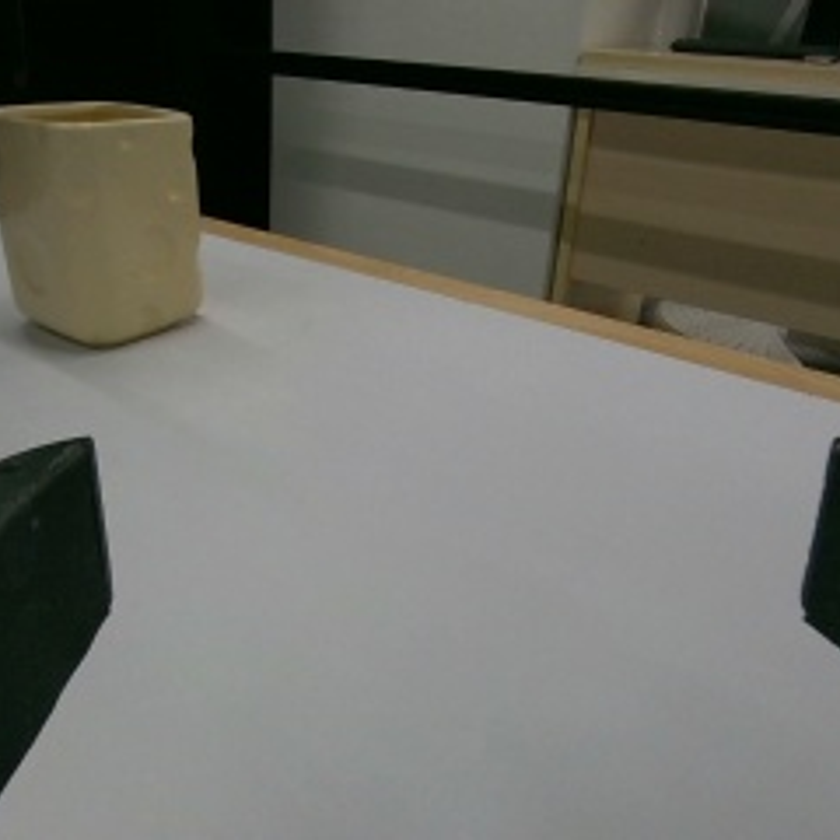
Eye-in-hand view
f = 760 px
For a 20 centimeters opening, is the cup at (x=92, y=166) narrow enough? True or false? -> true
